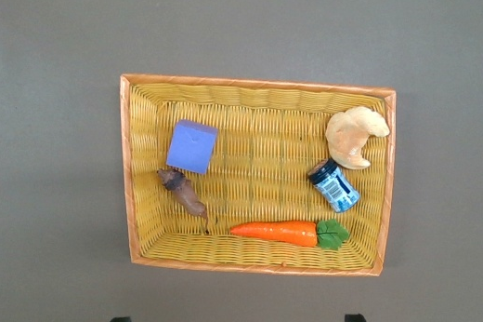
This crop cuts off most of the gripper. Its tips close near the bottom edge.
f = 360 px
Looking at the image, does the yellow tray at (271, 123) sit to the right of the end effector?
Yep

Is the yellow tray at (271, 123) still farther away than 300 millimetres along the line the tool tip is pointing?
Yep

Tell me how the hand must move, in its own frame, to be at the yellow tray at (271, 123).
Right 27 millimetres, then up 117 millimetres, then forward 427 millimetres

